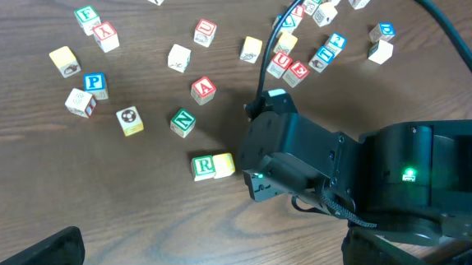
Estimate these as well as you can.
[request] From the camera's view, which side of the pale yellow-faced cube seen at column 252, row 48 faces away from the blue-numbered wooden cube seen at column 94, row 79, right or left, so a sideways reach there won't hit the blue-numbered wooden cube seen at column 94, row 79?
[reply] Right
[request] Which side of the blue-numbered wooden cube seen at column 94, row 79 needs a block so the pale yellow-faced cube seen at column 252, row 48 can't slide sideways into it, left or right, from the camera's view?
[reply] Right
